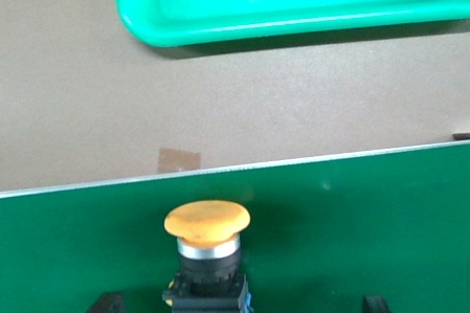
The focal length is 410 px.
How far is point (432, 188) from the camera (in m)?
0.204
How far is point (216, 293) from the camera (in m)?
0.184
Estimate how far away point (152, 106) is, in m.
0.277
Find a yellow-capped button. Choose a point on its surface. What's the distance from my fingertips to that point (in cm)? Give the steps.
Where the fingertips would meet: pixel (247, 306), depth ~ 16.4 cm
Yellow-capped button: pixel (204, 224), depth ~ 18.0 cm
Forward = object depth - fingertip depth = 18.0 - 16.4 = 1.6 cm
Right of the fingertips ~ -2.0 cm
Down from the fingertips ~ -3.1 cm
Distance = sqrt(forward**2 + right**2 + down**2) = sqrt(1.6**2 + (-2.0)**2 + (-3.1)**2) = 4.0 cm
